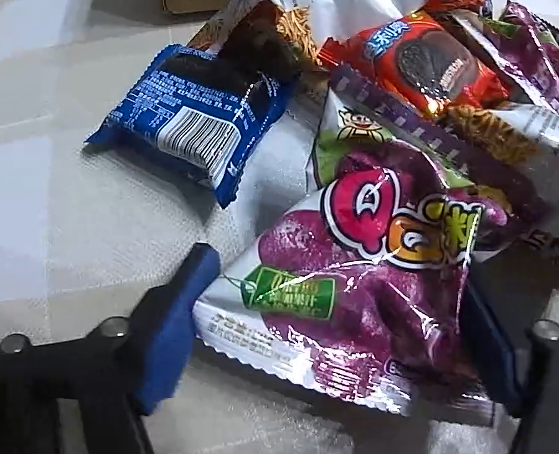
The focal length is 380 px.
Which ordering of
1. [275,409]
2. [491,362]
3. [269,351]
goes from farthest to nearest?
[275,409] → [269,351] → [491,362]

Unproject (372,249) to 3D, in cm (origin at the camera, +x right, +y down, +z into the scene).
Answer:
(2.4, 0.6, 9.7)

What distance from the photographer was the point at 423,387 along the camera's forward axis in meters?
0.092

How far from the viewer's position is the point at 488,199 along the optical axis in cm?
10.2

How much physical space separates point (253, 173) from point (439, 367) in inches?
4.14

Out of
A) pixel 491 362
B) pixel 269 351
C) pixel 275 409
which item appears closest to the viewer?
pixel 491 362

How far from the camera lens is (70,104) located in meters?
0.180

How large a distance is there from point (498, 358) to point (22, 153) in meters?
0.213

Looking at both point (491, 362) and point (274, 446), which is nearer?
point (491, 362)

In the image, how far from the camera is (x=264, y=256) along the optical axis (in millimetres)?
99

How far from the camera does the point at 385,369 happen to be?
93 millimetres

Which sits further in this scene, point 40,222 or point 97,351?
point 40,222

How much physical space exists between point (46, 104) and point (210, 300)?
163mm

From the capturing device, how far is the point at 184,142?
0.423 feet

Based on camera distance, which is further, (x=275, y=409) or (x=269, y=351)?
(x=275, y=409)

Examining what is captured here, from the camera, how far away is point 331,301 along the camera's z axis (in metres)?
0.094

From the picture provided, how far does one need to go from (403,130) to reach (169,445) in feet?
0.426

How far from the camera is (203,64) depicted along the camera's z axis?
0.465 ft

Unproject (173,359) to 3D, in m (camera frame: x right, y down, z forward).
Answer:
(-0.025, 0.031, 0.083)

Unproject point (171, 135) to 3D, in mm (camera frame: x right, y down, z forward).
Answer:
(-39, -31, 131)

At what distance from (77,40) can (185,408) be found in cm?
22.2

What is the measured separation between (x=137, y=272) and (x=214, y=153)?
0.057 metres

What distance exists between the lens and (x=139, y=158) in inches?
6.38
